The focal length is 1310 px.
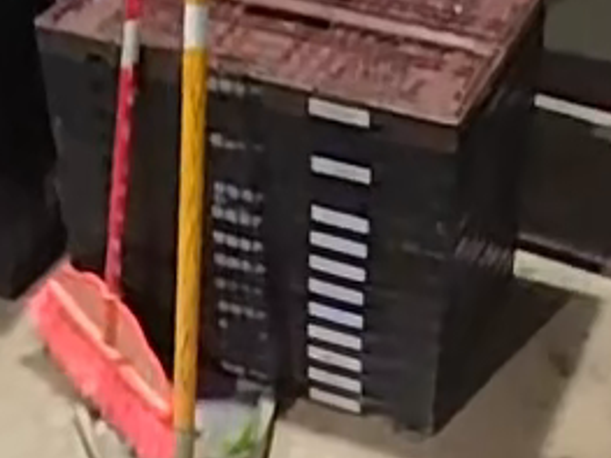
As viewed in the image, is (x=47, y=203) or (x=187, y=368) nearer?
(x=187, y=368)

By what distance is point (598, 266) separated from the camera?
7.905 ft

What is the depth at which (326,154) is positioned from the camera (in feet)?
5.584

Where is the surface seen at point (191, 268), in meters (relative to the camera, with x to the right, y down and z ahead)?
(-0.150, 0.052, 1.747)

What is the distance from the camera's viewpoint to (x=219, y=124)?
1718 mm

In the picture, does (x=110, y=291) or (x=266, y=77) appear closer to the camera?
(x=266, y=77)

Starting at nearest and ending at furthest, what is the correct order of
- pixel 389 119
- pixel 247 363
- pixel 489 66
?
pixel 389 119 < pixel 489 66 < pixel 247 363

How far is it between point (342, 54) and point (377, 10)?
0.497 feet

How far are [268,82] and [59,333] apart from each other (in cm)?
61.4

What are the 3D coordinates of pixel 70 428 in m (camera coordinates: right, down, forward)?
(-0.359, 0.307, 2.029)

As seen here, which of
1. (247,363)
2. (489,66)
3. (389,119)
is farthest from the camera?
(247,363)

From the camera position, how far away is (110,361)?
1.950m

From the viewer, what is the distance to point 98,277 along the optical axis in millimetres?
1939

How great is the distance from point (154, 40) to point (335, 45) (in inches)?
9.37

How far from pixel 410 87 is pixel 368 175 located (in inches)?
6.00

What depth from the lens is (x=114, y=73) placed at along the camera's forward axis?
1.767 m

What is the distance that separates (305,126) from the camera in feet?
5.488

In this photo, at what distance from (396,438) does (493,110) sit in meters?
0.510

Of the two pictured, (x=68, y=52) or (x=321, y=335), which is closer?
(x=68, y=52)

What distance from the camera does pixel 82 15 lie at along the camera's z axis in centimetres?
186.0

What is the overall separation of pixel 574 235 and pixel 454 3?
2.114 ft

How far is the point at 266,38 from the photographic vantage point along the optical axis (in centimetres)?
178.4

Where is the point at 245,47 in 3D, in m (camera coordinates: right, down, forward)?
(-0.080, -0.243, 1.763)
